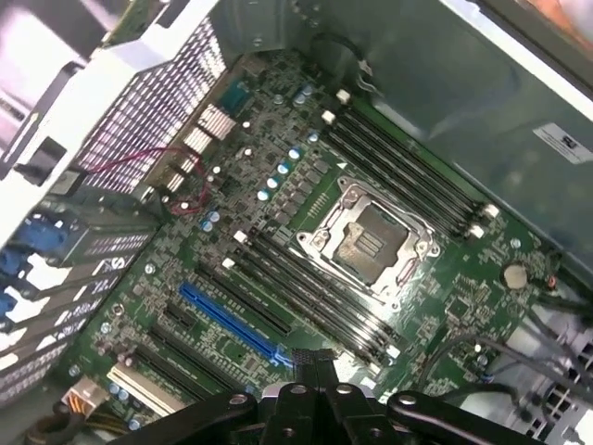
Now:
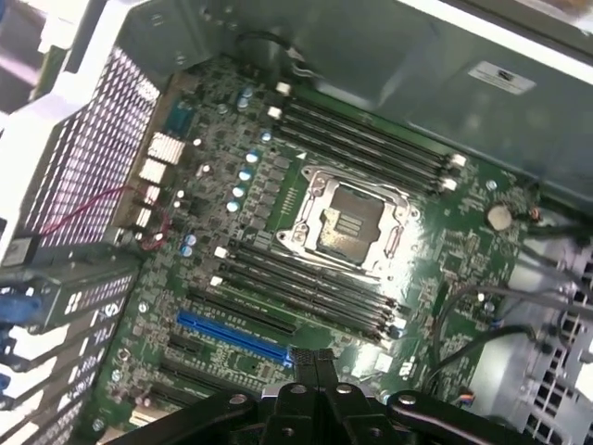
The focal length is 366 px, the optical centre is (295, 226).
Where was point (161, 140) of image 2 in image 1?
[214, 113]
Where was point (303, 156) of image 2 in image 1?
[343, 165]
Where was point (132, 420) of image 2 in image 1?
[109, 375]
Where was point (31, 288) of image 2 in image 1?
[60, 221]
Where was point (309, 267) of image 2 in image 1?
[320, 274]
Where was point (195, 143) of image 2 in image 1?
[244, 125]
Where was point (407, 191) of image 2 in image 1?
[433, 227]
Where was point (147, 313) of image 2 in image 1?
[152, 276]
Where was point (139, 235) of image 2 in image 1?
[165, 199]
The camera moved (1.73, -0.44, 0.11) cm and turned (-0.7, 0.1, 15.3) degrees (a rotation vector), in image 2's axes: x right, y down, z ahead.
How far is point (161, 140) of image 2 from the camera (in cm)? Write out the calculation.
Match in image 1: (214, 113)
Lens distortion: small
With the camera's turn undone = (214, 113) rotated by (0.7, -0.1, -15.3) degrees = (185, 134)
Disparity in x = 185 − 161 = 24 px
Pixels from centre = 185 − 295 = -110 px
Depth = (focal length × move right − pixels from centre × move ahead) ÷ disparity = (366 × 1.73 − (-110) × 0.11) ÷ 24 = (633.18 − (-12.1)) ÷ 24 = 645.28 ÷ 24 = 26.9 cm
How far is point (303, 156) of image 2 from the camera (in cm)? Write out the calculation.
Match in image 1: (343, 165)
Lens distortion: small
With the camera's turn undone = (343, 165) rotated by (0.7, -0.1, -15.3) degrees = (324, 150)
Disparity in x = 324 − 303 = 21 px
Pixels from centre = 324 − 295 = 29 px
Depth = (focal length × move right − pixels from centre × move ahead) ÷ disparity = (366 × 1.73 − 29 × 0.11) ÷ 21 = (633.18 − 3.19) ÷ 21 = 629.99 ÷ 21 = 30.0 cm
